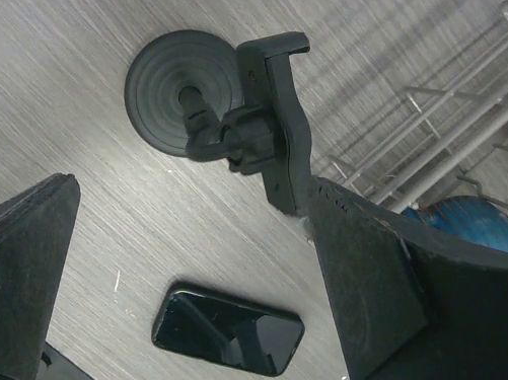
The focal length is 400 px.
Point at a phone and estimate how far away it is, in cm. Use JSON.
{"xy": [213, 326], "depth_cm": 40.1}
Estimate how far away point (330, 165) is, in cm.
38.5
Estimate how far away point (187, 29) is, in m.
0.337
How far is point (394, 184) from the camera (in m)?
0.385
